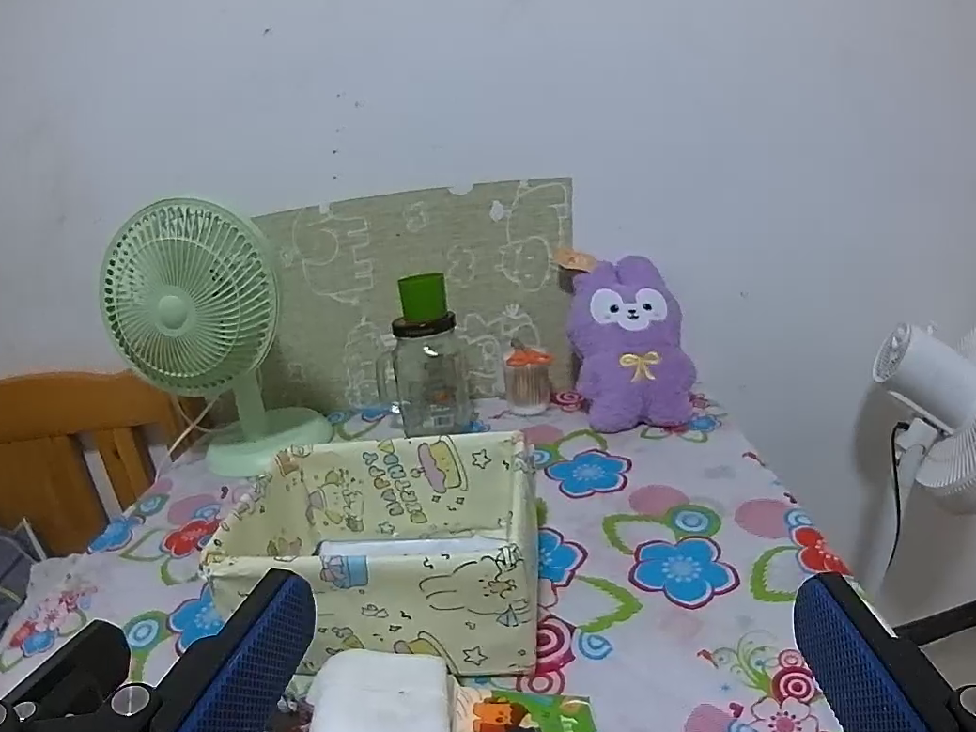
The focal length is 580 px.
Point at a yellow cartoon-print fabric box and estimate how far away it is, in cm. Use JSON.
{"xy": [466, 609], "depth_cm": 30.1}
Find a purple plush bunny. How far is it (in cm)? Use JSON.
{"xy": [639, 375], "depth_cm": 63.1}
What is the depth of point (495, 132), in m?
0.66
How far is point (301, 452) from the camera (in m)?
0.42
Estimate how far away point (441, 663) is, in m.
0.29
